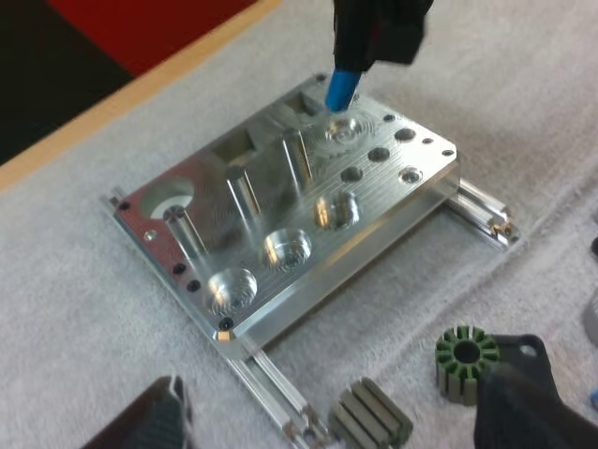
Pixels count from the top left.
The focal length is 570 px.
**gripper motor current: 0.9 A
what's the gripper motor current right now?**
0.9 A

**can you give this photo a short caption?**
a machined metal plate with pegs and round holes sits on a grey surface, with some small parts nearby.

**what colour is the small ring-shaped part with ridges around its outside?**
it's dark green.

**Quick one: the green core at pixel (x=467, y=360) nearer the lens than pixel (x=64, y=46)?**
yes

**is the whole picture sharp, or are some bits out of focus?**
a bit soft, with blurry edges

